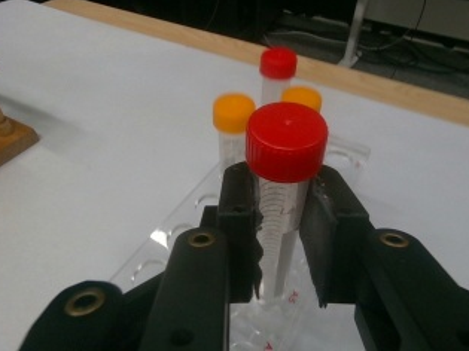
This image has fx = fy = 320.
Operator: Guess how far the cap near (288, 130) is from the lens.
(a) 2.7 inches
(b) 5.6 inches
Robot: a
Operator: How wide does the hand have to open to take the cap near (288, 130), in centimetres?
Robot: 1.7 centimetres
